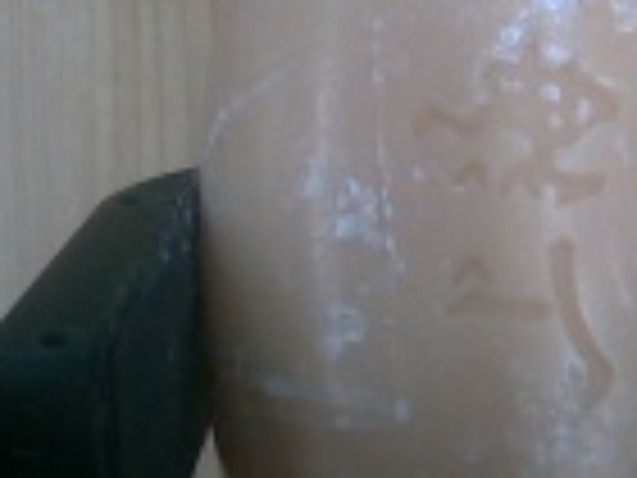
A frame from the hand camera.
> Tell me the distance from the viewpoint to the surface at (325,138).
Approx. 8.0 cm.
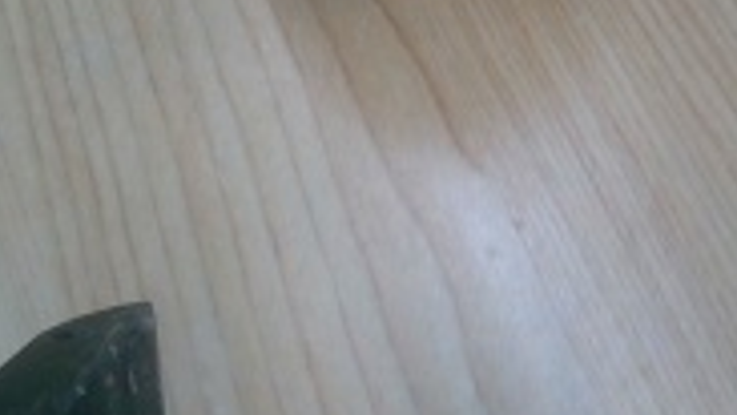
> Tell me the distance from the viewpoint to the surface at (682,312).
Approx. 15.7 cm.
